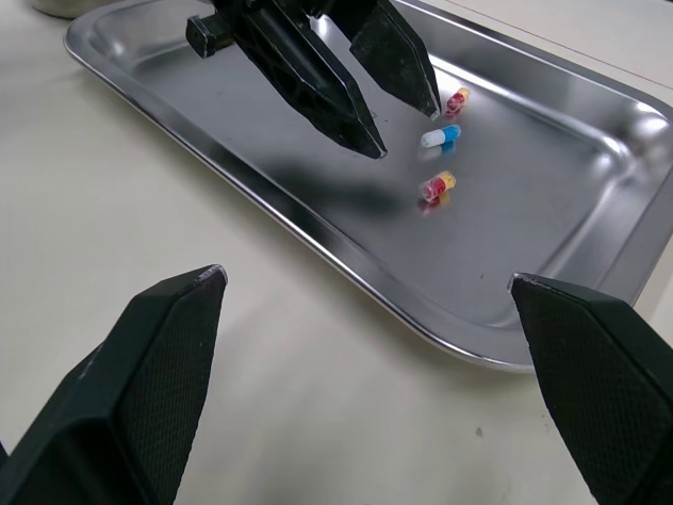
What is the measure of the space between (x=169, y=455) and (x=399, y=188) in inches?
6.14

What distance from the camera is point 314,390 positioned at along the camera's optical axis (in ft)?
0.444

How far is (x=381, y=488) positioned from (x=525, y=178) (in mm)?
162

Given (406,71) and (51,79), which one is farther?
(51,79)

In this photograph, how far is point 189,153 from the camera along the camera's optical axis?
0.671ft

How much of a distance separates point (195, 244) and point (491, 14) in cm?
32.6

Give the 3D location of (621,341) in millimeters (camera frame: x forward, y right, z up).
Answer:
(65, 46, -14)

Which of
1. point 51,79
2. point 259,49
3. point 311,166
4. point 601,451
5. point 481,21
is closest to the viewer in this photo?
point 601,451

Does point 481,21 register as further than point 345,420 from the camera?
Yes

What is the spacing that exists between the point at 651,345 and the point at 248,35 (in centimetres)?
16.8

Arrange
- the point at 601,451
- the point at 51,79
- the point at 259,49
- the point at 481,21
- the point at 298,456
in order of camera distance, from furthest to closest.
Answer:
the point at 481,21
the point at 51,79
the point at 259,49
the point at 298,456
the point at 601,451

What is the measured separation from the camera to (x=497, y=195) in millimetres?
199

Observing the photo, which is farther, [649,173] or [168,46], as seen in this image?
[168,46]

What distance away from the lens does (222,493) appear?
0.374 feet

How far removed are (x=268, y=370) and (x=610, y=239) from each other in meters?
0.149

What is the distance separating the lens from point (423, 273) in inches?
6.51

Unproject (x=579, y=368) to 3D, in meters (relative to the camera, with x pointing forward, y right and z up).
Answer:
(0.074, 0.044, -0.021)

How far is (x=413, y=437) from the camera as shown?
127 millimetres

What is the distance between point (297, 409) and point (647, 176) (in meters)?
0.203

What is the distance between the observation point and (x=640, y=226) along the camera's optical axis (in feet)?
0.524

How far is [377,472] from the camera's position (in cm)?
12.0

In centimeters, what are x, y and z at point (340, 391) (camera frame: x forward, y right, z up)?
(13.5, 0.1, -4.6)

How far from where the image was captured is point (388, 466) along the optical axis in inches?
4.80
